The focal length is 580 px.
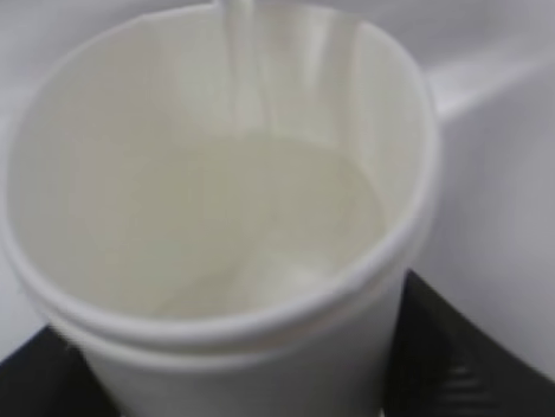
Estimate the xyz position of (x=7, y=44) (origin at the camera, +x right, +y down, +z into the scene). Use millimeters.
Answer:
(-150, -91, 317)

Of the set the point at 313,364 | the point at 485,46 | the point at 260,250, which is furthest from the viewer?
the point at 485,46

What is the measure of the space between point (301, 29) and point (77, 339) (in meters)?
0.067

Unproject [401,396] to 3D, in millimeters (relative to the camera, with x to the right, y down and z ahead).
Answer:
(22, 33, 105)

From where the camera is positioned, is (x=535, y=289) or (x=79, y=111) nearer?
(x=79, y=111)

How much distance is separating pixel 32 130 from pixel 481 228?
0.463ft

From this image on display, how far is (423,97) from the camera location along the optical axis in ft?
0.301

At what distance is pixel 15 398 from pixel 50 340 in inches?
0.62

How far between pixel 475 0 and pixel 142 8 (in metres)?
0.178

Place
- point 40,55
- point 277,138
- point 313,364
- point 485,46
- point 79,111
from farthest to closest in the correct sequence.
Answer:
point 40,55 → point 485,46 → point 277,138 → point 79,111 → point 313,364

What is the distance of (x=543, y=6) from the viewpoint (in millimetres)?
266

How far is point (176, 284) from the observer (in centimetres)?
14.5

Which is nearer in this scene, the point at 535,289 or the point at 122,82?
the point at 122,82

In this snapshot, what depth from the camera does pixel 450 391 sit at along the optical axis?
0.082 m

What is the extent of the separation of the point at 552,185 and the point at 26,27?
0.285 metres

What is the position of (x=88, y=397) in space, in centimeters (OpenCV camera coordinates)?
(-2.9, 2.9, 9.2)

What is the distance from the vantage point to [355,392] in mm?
101

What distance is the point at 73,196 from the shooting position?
106 mm

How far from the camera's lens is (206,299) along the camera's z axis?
0.151m

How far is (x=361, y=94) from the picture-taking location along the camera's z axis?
108 mm

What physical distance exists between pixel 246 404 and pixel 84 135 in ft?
0.188

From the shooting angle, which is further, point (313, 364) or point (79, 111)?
point (79, 111)

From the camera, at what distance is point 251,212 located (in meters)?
0.142
